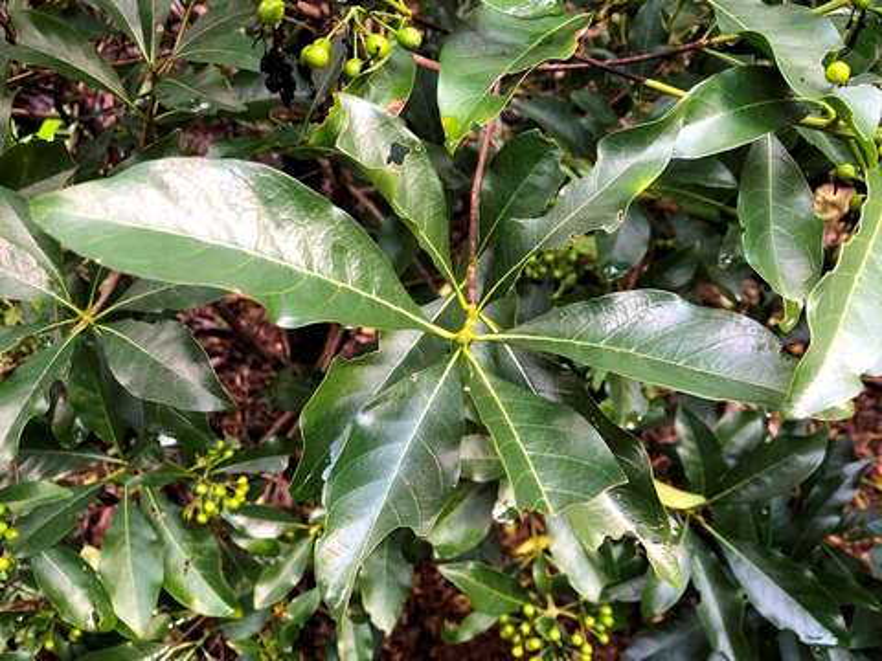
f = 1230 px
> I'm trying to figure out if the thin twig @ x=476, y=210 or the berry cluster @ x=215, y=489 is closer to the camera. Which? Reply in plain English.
Of the thin twig @ x=476, y=210 and the berry cluster @ x=215, y=489, the shallower in depth is the thin twig.
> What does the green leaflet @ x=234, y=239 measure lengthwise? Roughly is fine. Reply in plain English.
Based on the photo, the length of the green leaflet @ x=234, y=239 is estimated at 5 inches.
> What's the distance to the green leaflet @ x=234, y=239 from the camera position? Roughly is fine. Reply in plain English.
The depth at the green leaflet @ x=234, y=239 is 14 inches.
